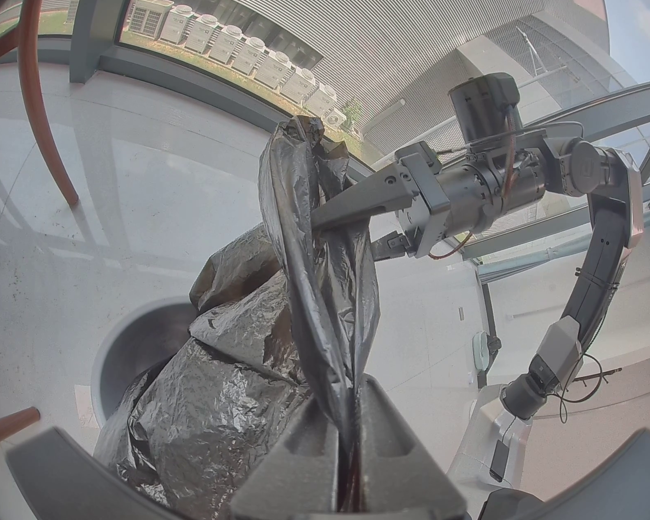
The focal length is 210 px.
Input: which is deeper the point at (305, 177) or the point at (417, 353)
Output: the point at (417, 353)
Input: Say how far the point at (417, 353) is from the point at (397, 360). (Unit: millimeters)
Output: 196 mm
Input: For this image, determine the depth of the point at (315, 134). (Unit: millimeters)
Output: 117 mm
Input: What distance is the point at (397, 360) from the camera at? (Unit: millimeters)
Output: 843 mm
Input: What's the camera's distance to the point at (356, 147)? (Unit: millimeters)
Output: 851 mm
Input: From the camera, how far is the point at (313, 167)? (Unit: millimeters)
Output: 108 mm
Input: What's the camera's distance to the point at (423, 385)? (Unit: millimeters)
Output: 955 mm
